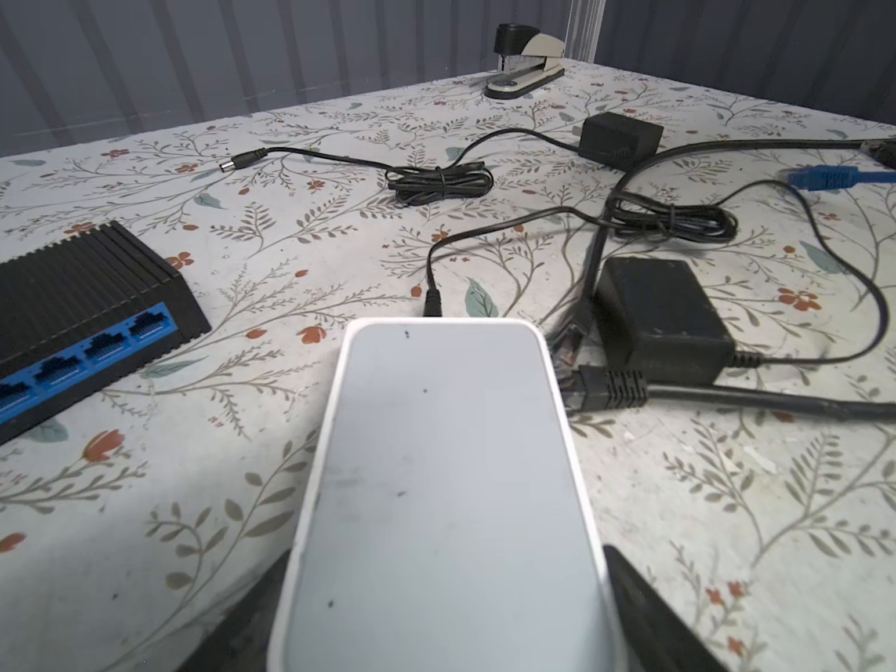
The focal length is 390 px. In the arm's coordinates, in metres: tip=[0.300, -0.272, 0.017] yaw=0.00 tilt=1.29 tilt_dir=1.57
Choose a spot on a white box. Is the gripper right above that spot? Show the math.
White box: at (434, 458)
Spot straight below the gripper: (445, 574)
Gap right in the picture ≈ -0.003 m
Gap up in the picture ≈ 0.021 m
Picture right, in the arm's axes = (cos(yaw), sin(yaw)) = (cos(0.00), sin(0.00)) = (1.000, 0.000)
Picture up, in the arm's axes = (-sin(yaw), cos(yaw)) = (0.000, 1.000)
Move = gap right × picture right + gap up × picture up = -0.003 × (1.000, 0.000) + 0.021 × (0.000, 1.000) = (-0.003, 0.021) m
Target = tip + move = (0.300, -0.272) + (-0.003, 0.021) = (0.297, -0.251) m
Length of the move = √((-0.003)² + 0.021²) = 0.021 m
Lined up (within 0.02 m)? 0.021 ≥ 0.02, so no
